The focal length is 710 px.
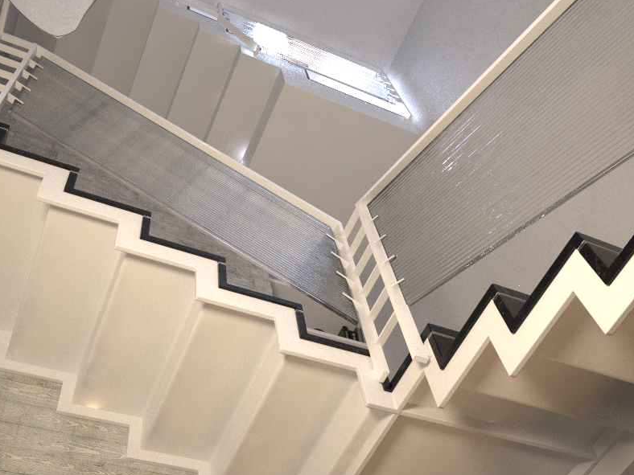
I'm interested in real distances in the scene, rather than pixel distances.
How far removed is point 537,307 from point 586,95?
1.84 feet

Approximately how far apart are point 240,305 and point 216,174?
2.88ft

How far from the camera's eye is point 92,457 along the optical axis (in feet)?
8.97

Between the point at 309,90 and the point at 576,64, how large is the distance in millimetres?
3008

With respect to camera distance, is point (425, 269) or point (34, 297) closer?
point (425, 269)

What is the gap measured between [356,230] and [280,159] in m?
0.83

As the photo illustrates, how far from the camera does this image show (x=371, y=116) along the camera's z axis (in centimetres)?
490

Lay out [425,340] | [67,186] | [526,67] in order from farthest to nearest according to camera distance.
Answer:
[67,186] → [425,340] → [526,67]

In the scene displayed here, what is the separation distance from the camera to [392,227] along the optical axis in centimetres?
269

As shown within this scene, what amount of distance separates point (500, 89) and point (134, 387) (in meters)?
1.81

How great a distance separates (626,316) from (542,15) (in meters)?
0.99

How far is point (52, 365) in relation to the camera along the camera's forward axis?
9.78ft

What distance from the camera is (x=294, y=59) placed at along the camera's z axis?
16.6 ft

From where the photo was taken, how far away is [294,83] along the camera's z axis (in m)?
4.75

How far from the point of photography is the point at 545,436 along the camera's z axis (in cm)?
260

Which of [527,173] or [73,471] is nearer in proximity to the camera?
[527,173]

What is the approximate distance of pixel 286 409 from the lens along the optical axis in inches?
102

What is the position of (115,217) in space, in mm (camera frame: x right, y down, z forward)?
(-736, -73, 2614)

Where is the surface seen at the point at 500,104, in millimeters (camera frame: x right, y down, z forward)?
(571, -416, 2223)

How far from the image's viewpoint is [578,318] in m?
1.86

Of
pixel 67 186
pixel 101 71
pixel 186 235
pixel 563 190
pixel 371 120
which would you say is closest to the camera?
pixel 563 190

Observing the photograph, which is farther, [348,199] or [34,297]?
[348,199]

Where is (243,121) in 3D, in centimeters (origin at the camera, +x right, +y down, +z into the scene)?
(-52, -82, 510)
